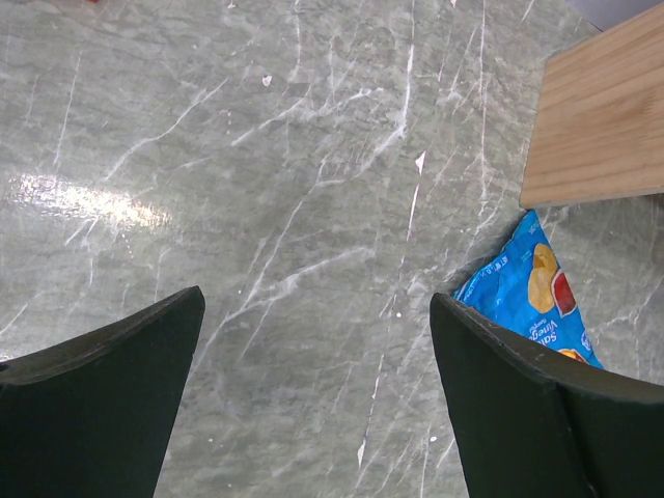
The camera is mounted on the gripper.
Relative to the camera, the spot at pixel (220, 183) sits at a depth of 34.4 cm.
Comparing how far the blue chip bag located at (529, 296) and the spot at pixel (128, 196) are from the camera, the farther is the blue chip bag located at (529, 296).
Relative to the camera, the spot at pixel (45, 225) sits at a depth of 29.2 cm.
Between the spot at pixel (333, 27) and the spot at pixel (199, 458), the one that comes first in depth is the spot at pixel (199, 458).
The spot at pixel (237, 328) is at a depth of 34.8 cm.
